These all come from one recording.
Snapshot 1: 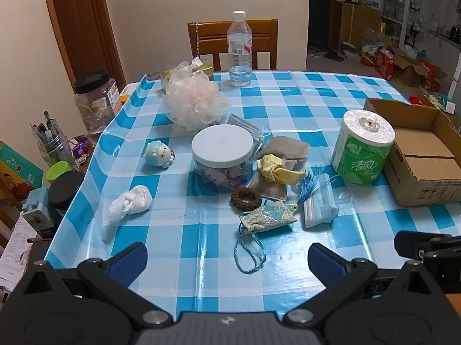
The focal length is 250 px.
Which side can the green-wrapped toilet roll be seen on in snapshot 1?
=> Right
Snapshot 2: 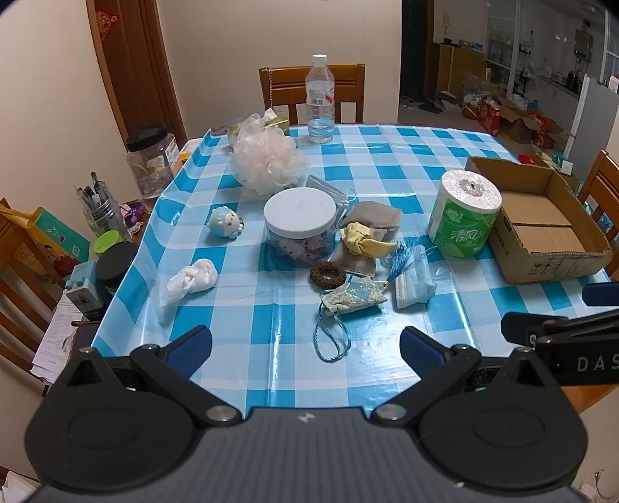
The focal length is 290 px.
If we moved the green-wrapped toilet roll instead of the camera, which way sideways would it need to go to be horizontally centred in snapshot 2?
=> Left
